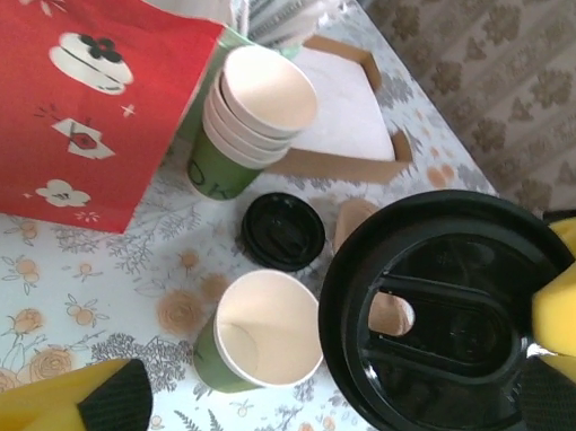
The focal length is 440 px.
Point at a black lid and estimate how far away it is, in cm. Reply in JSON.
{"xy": [281, 232], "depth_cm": 47.8}
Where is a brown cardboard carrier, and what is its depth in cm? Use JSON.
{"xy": [302, 163], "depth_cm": 52.7}
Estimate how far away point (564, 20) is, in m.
0.697
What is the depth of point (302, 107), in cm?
38.9
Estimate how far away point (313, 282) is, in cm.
49.4
